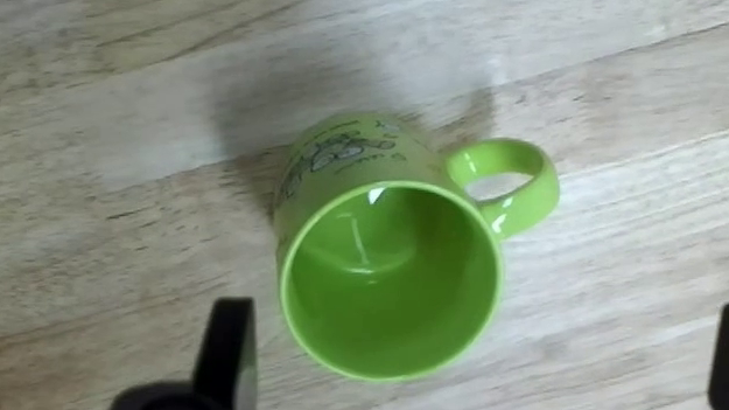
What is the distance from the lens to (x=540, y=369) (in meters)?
0.462

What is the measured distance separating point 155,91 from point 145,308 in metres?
0.110

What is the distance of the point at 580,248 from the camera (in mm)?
436

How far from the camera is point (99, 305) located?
1.357 ft

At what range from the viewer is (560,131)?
41.1cm

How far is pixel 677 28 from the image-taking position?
40.0 centimetres

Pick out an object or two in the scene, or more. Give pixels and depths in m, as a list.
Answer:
- mug (390, 284): 0.399 m

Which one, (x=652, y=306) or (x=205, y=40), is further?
(x=652, y=306)

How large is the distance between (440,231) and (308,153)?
74 mm

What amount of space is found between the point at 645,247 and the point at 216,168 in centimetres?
22.0

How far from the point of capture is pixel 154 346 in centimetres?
42.6

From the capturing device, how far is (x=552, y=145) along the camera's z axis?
414 millimetres

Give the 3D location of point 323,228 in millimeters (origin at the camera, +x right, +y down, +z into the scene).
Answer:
(-20, 11, 405)

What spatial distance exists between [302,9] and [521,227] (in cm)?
13.4

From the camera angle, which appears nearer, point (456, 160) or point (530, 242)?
point (456, 160)

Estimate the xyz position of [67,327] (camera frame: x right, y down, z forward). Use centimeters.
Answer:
(-14.7, 6.1, 41.6)

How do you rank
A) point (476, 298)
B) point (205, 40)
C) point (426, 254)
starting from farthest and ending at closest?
point (426, 254)
point (205, 40)
point (476, 298)

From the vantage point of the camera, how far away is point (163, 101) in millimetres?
381
